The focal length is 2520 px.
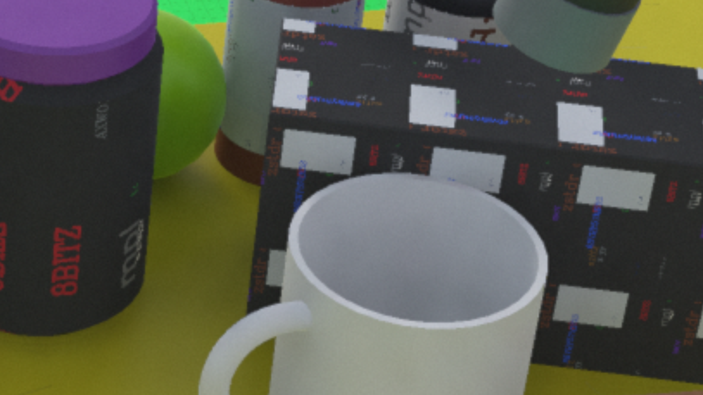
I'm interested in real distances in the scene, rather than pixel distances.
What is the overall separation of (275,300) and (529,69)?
12.3 cm

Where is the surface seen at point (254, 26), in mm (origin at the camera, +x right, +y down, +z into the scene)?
(-36, -65, 951)

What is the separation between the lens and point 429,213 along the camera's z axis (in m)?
0.875

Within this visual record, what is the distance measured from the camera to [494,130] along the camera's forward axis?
0.866 metres

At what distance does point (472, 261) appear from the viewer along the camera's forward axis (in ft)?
2.880

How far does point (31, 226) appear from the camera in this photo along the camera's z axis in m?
0.860

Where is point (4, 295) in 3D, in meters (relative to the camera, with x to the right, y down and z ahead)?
(-0.121, 0.034, 0.878)

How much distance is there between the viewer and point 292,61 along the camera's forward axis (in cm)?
88.8

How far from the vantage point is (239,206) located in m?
0.976

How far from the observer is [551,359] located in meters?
0.914

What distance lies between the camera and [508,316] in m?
0.810
